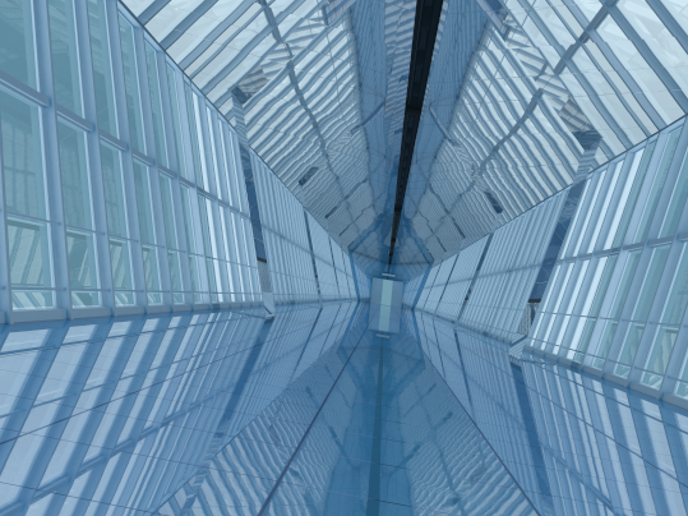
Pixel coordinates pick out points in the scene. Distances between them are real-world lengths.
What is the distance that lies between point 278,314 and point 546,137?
24.3 feet

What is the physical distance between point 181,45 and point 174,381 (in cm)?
1213

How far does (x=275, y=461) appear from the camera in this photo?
16.6ft

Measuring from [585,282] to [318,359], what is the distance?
11.1m

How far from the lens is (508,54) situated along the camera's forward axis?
13.6 meters

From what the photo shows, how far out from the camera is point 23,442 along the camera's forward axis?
4435mm

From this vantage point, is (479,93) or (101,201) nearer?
(101,201)

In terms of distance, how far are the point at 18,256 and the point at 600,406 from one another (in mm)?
18044

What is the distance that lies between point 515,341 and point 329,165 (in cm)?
927

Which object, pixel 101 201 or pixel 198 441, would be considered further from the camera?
pixel 101 201

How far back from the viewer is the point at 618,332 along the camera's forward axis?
19816 millimetres

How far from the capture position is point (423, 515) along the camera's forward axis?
4.47m

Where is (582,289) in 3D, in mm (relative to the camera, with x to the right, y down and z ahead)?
(4468, 442, 22334)

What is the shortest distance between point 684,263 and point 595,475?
25.7 m

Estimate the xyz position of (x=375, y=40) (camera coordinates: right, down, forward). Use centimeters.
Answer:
(43, -257, 1331)

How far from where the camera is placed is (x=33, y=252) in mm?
26922

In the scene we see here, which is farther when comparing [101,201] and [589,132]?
[589,132]

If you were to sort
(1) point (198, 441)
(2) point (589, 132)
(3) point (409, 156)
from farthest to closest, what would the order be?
(3) point (409, 156) > (2) point (589, 132) > (1) point (198, 441)

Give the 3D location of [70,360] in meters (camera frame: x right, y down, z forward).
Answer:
(-1.85, 0.67, 7.77)

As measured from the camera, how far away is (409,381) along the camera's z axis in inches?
446

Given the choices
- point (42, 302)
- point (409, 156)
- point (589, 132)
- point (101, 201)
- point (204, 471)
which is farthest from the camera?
point (42, 302)

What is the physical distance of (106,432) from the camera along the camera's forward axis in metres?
5.04

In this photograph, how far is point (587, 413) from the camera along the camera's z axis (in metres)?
11.1
